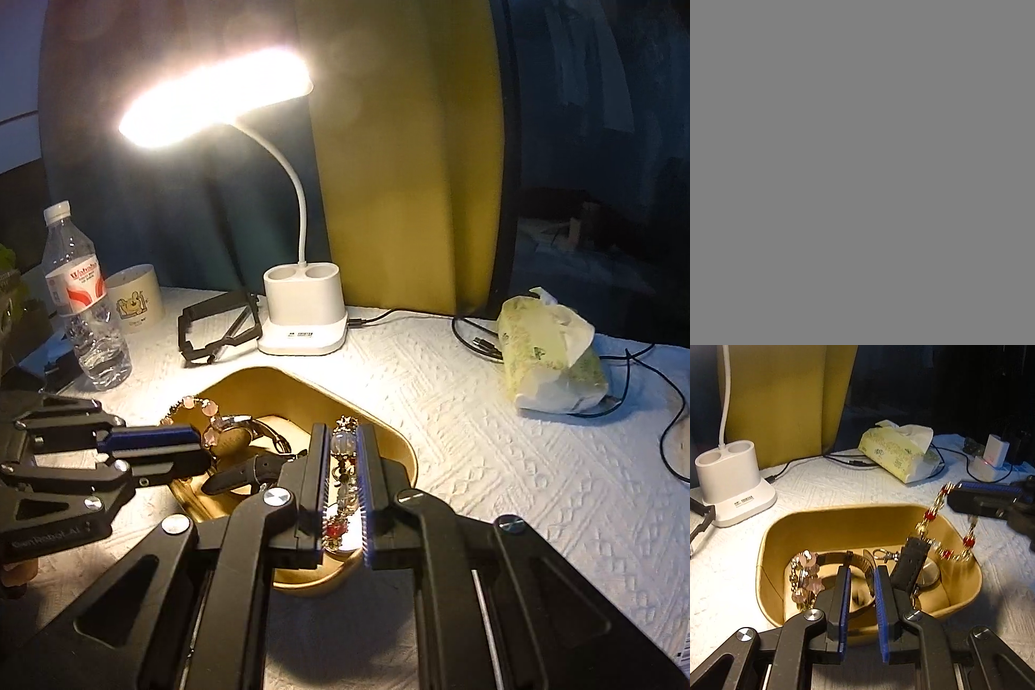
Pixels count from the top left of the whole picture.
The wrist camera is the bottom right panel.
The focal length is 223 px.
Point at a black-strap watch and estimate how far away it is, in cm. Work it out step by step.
Position in the image: (913, 562)
Endpoints: (898, 559), (922, 568)
Span in the image = √((922 - 898)² + (568 - 559)²) = 26 px
Real span ≈ 1.6 cm
Distance from the camera = focal length · real span / span in the image = 223 · 1.6 / 26 = 13.7 cm
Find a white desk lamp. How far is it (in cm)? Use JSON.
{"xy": [735, 483], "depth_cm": 26.3}
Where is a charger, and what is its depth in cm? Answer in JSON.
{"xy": [991, 458], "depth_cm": 38.6}
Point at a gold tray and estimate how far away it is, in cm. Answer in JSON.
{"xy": [778, 545], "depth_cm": 18.1}
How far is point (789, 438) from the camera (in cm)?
35.1
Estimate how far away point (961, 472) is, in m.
0.409
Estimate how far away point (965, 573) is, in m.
0.167
